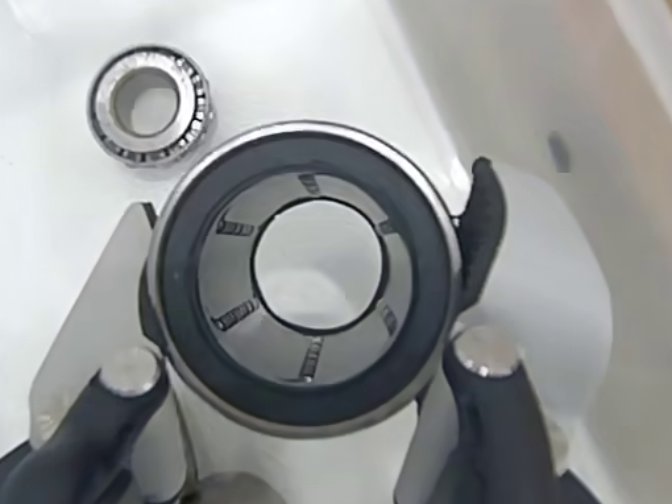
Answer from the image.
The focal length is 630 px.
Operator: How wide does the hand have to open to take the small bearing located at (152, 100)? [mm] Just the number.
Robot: 37
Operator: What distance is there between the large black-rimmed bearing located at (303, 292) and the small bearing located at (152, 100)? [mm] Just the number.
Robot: 76
